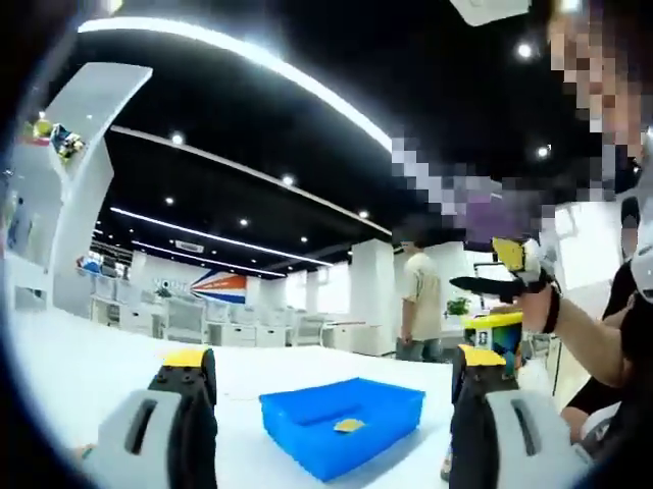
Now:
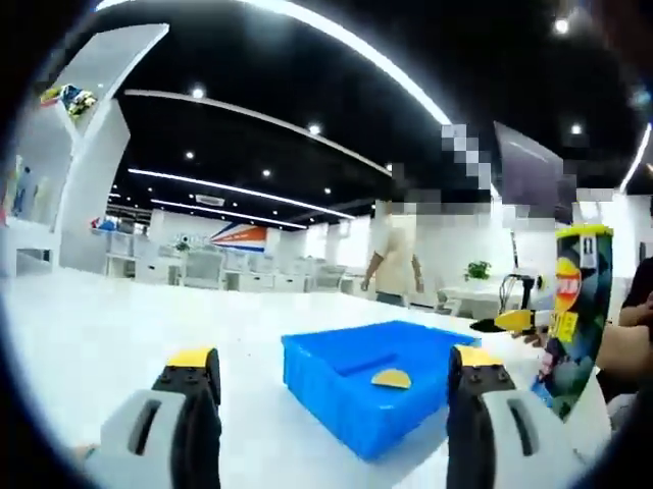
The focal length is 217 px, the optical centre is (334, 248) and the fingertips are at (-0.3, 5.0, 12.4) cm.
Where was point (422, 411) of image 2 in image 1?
[376, 447]
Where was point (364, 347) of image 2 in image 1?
[327, 403]
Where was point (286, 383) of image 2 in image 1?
[266, 429]
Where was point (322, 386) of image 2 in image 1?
[295, 432]
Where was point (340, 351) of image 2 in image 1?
[306, 407]
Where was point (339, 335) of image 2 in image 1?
[306, 393]
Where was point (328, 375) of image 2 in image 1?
[296, 425]
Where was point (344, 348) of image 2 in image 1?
[310, 404]
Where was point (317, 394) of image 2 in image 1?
[291, 438]
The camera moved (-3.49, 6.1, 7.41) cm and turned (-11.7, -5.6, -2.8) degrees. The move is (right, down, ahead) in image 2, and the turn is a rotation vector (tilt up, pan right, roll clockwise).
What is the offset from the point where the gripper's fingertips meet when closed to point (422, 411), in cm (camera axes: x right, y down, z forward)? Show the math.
Same point in image 1: (376, 447)
Lens distortion: too large to triangulate
Depth by eye ≈ 15.9 cm
Right of the camera ≈ 9.0 cm
Down from the camera ≈ 16.6 cm
From the fingertips = (right, down, depth) − fingertips = (9.0, 16.6, 15.9) − (-0.3, 5.0, 12.4) = (9.3, 11.6, 3.5) cm
Is that point where the fingertips would close? no
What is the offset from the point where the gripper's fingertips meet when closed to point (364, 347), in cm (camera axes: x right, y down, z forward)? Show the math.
Same point in image 1: (327, 403)
Lens distortion: too large to triangulate
Depth by eye ≈ 29.5 cm
Right of the camera ≈ 4.5 cm
Down from the camera ≈ 14.9 cm
From the fingertips = (right, down, depth) − fingertips = (4.5, 14.9, 29.5) − (-0.3, 5.0, 12.4) = (4.8, 9.9, 17.1) cm
Is that point where the fingertips would close? no
